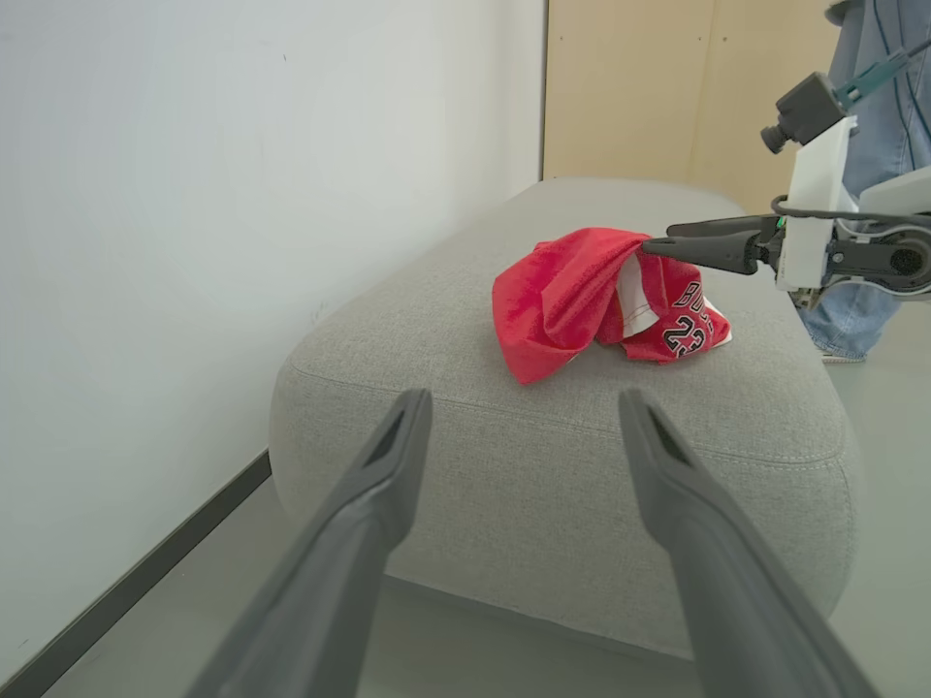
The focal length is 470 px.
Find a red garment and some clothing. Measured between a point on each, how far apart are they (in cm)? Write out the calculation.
Red garment: pixel (588, 289), depth: about 35.5 cm
Clothing: pixel (847, 321), depth: about 106.1 cm
Offset across the image: about 67.6 cm
Depth offset = 106.1 - 35.5 = 70.6 cm
Distance = sqrt(offset across the image^2 + depth offset^2) = sqrt(67.6^2 + 70.6^2) = 97.7 cm
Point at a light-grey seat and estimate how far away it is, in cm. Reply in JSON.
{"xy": [528, 541], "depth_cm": 40.9}
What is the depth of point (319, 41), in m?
0.72
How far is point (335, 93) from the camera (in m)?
0.78
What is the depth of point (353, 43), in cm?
79.3
